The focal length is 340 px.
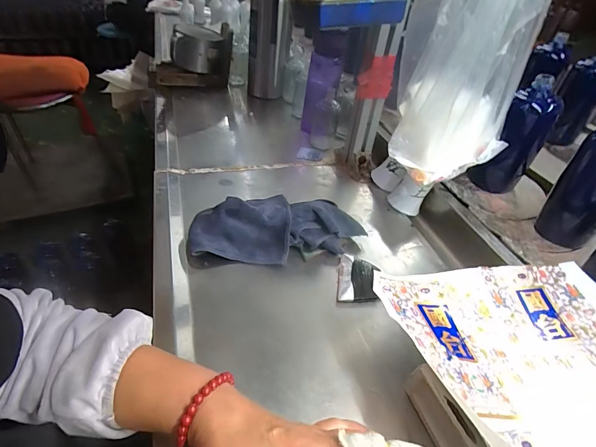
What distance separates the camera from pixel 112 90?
6.381ft

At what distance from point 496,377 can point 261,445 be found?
0.249 meters

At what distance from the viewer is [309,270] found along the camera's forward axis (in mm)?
485

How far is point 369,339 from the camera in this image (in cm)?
40.7

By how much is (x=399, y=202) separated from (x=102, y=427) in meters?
0.529

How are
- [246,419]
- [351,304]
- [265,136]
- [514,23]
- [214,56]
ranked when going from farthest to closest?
[214,56], [265,136], [351,304], [514,23], [246,419]

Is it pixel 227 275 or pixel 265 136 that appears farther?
pixel 265 136

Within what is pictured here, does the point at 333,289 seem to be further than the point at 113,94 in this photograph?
No

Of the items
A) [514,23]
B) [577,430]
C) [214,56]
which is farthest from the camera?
[214,56]

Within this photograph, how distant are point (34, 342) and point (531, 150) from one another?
736 millimetres

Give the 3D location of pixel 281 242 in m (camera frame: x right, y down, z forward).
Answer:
(-0.024, 0.027, 0.493)

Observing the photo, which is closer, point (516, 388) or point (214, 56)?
point (516, 388)

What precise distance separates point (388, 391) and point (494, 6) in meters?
0.384

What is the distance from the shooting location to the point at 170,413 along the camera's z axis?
0.244 meters

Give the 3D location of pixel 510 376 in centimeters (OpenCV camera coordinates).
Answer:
(20.9, 15.2, 34.9)

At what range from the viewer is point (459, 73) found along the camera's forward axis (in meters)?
0.343

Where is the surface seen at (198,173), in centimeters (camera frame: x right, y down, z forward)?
(-19.0, -9.4, 64.1)

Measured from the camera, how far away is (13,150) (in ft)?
4.762

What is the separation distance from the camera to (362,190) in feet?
2.194

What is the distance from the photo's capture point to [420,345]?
1.025 ft

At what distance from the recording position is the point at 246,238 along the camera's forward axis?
49.1cm

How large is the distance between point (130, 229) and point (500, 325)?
1429 mm

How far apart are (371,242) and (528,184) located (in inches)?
13.36
